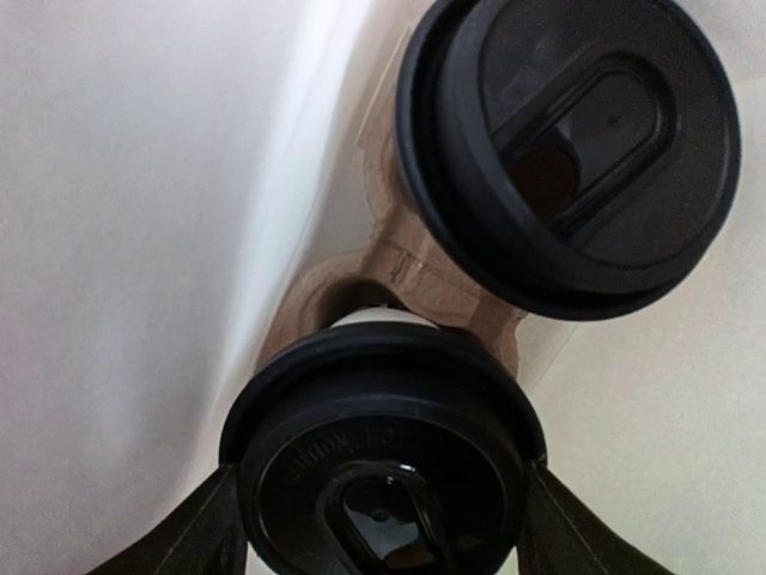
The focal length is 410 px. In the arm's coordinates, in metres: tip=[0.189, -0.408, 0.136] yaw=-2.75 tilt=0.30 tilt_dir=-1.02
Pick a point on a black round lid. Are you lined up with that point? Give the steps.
Black round lid: pixel (389, 434)
Going straight down, the gripper lands at: (380, 488)
Gap right in the image ≈ 0.002 m
Gap up in the image ≈ 0.024 m
Image right, in the arm's axes = (cos(yaw), sin(yaw)) = (cos(-2.75), sin(-2.75)) = (-0.924, -0.382)
Image up, in the arm's axes = (-sin(yaw), cos(yaw)) = (0.382, -0.924)
Move = gap right × image right + gap up × image up = 0.002 × (-0.924, -0.382) + 0.024 × (0.382, -0.924) = (0.007, -0.023) m
Goal = tip + move = (0.189, -0.408) + (0.007, -0.023) = (0.196, -0.431) m
Length of the move = √(0.007² + (-0.023)²) = 0.024 m
Lined up (within 0.02 m)? 0.024 ≥ 0.02, so no
